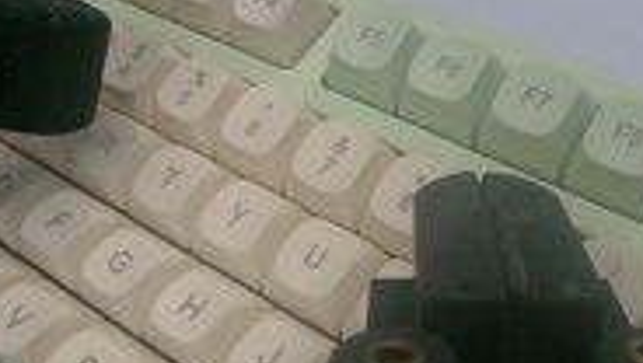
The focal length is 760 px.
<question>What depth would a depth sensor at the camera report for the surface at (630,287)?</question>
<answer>About 113 mm</answer>
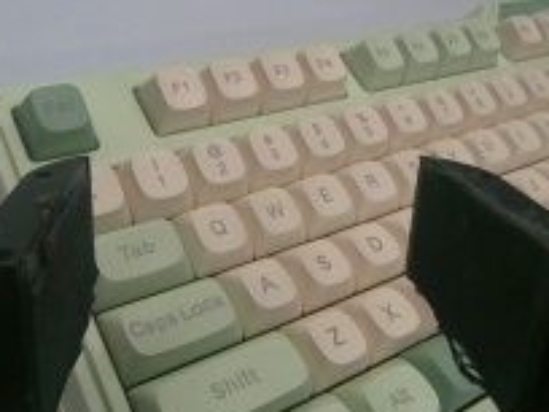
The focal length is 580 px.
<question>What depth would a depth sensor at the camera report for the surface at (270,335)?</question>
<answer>About 140 mm</answer>
